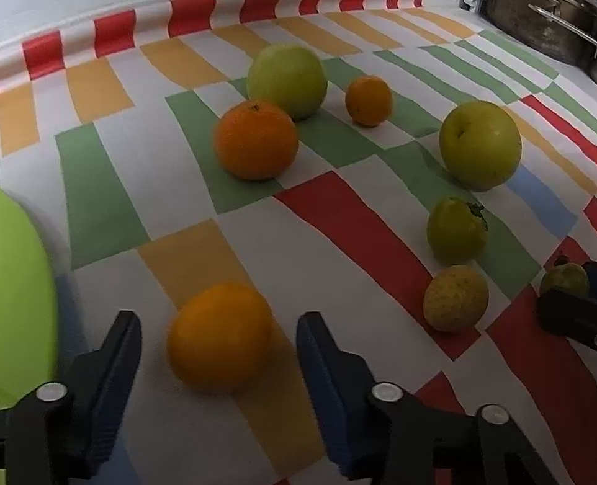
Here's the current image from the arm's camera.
I'd like the distance from the camera to the orange at (x=220, y=337). Report lengths in centimetres.

About 10.8 cm.

Compared to the point at (x=322, y=402), how much farther from the lens is the point at (x=256, y=311)? Report lengths in centimetres.

Around 2.9 cm, I think.

Which is further off, the point at (x=349, y=131) or the point at (x=75, y=294)?

The more distant is the point at (x=349, y=131).

what is distance of the point at (x=362, y=97) to the camera
Report lengths in centimetres.

Somewhere near 21.7 cm.

Tell me the distance between the orange at (x=220, y=337) and the point at (x=349, y=131). Report lengths in centimetres.

Close to 16.0 cm.

